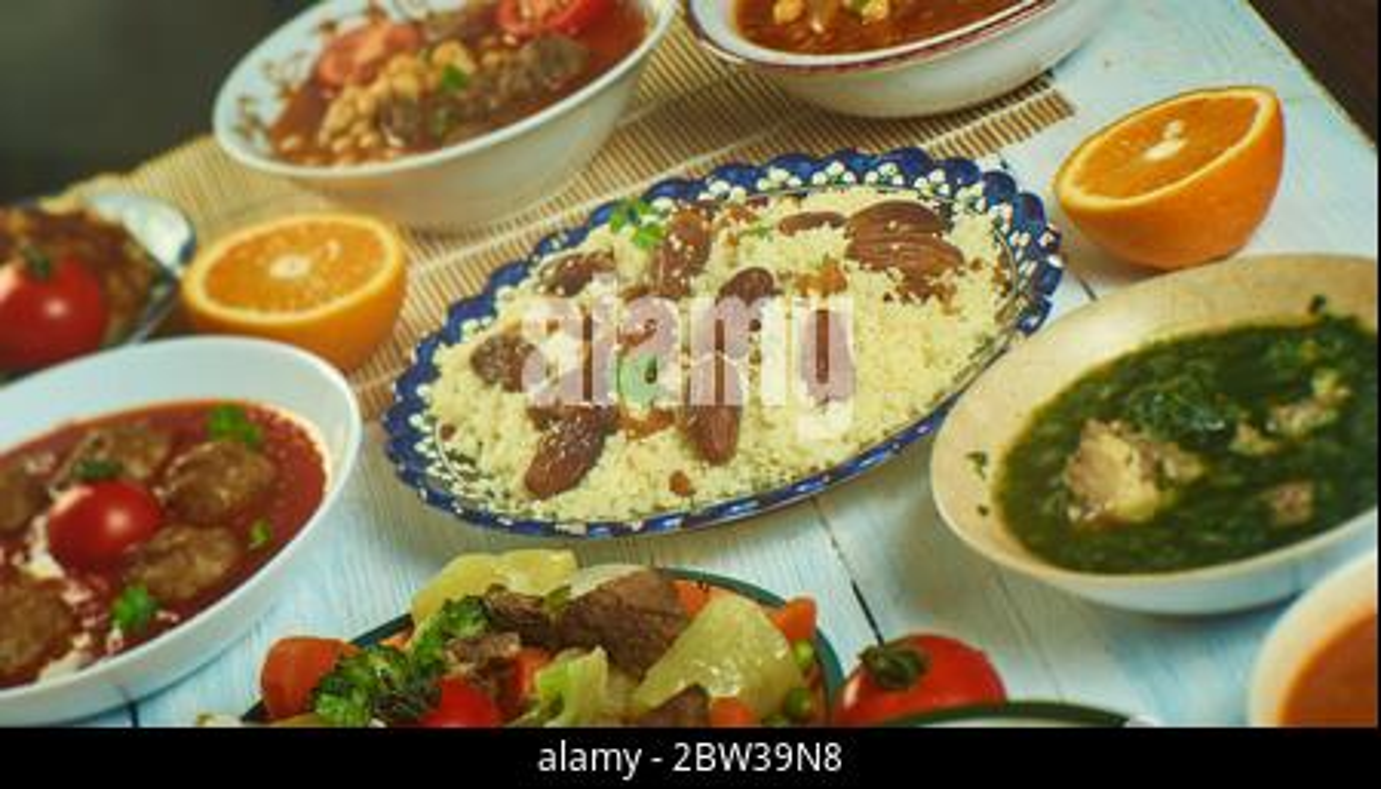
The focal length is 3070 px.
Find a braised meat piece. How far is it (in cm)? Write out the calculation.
Pixel: (627, 621)
Endpoints: (560, 630), (685, 615)
Span in pixels = √((685 - 560)² + (630 - 615)²) = 126 px
True span ≈ 3.8 cm
Distance from the camera = focal length · true span / span in pixels = 3070 · 3.8 / 126 = 92.6 cm
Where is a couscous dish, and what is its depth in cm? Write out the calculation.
Pixel: (719, 348)
Endpoints: (443, 434), (1008, 262)
Span in pixels = √((1008 - 443)² + (434 - 262)²) = 591 px
True span ≈ 19.9 cm
Distance from the camera = focal length · true span / span in pixels = 3070 · 19.9 / 591 = 103.4 cm
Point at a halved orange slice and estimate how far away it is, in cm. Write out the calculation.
Pixel: (1179, 176)
Endpoints: (1072, 219), (1284, 133)
Span in pixels = √((1284 - 1072)² + (219 - 133)²) = 229 px
True span ≈ 7.1 cm
Distance from the camera = focal length · true span / span in pixels = 3070 · 7.1 / 229 = 95.2 cm
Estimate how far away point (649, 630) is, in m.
0.928
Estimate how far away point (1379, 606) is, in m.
0.815
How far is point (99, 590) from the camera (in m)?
1.099
